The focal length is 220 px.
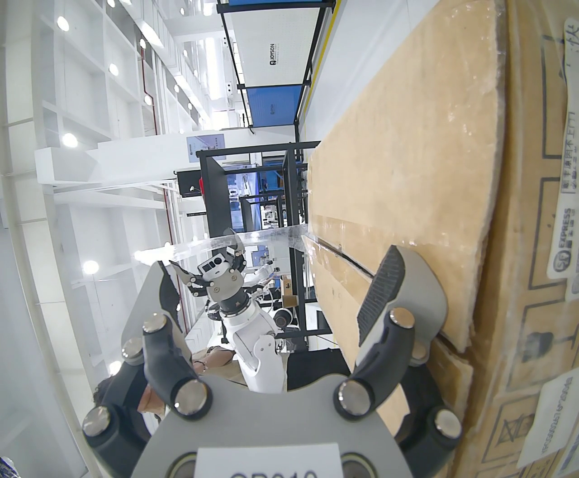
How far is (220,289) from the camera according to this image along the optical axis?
1.270 ft

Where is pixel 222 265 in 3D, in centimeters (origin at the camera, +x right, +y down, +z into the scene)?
(-10.6, 5.5, 39.2)

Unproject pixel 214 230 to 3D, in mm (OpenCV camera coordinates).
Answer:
(-250, -16, 811)

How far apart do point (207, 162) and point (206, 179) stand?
0.204ft

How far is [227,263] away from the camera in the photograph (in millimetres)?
392

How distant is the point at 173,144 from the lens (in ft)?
10.038

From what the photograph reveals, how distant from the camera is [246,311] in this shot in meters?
0.412

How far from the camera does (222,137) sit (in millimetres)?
3083

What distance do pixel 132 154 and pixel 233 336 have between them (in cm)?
362.4

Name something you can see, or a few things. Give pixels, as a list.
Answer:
- box [407, 159]

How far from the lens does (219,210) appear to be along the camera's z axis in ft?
2.871

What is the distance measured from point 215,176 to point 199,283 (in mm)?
588

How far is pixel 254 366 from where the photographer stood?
0.426m

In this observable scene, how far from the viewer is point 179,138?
3047mm
